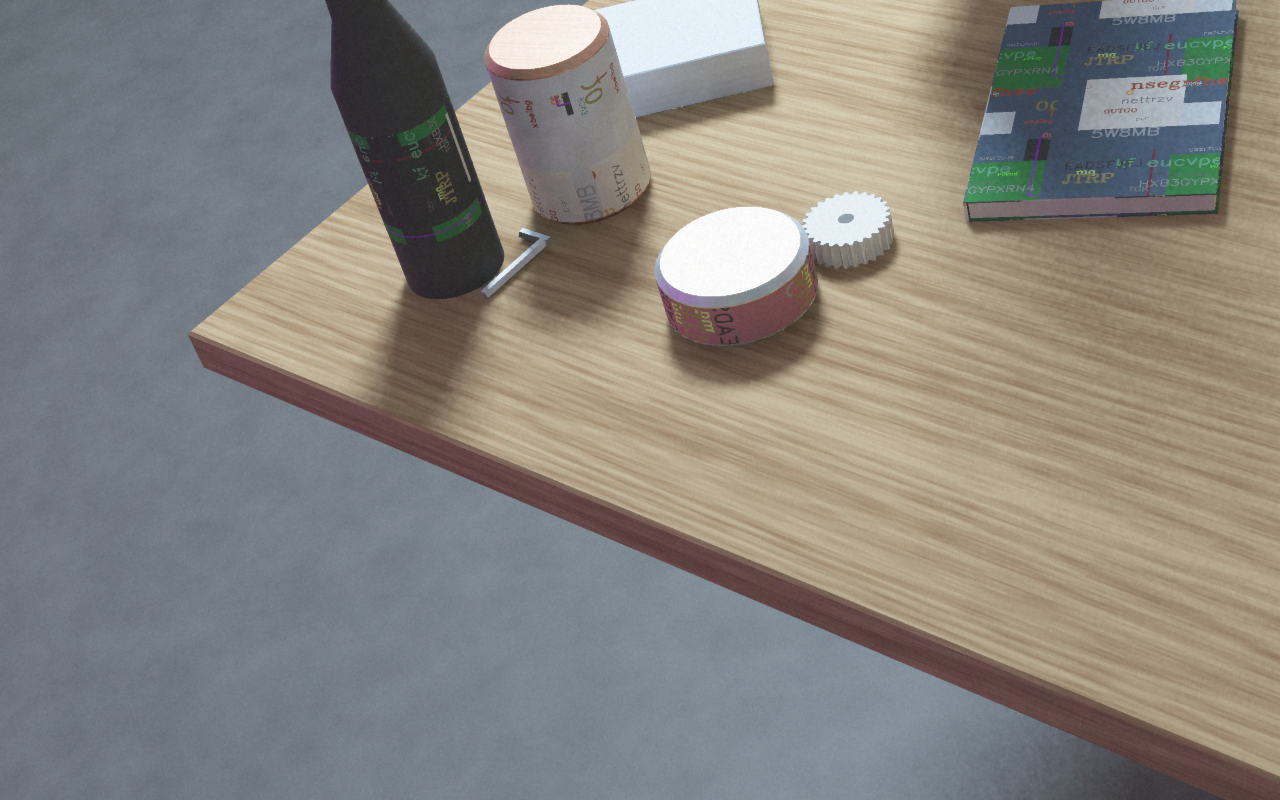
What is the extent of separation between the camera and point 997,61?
1.242 m

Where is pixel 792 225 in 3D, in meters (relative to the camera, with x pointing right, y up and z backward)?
(0.082, 0.094, -1.131)

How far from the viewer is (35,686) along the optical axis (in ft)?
6.906

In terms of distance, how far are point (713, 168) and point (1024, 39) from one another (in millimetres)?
201

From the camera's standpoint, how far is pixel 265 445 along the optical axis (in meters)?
2.310

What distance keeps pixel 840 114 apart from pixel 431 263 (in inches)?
10.44

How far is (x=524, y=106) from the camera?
118.7cm

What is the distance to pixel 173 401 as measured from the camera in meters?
2.413

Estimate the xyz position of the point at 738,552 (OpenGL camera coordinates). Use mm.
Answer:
(47, -73, -1004)

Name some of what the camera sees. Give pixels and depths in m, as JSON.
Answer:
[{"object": "box", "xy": [688, 50], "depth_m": 1.299}, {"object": "gear", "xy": [849, 229], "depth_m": 1.148}]

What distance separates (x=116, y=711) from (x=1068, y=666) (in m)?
1.354

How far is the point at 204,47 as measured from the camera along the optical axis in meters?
3.050

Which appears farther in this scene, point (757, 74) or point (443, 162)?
point (757, 74)

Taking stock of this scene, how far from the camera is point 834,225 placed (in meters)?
1.154

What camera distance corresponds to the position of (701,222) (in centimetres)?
115.3

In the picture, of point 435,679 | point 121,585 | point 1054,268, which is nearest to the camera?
point 1054,268

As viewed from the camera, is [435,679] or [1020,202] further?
[435,679]

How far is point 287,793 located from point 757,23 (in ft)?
3.080
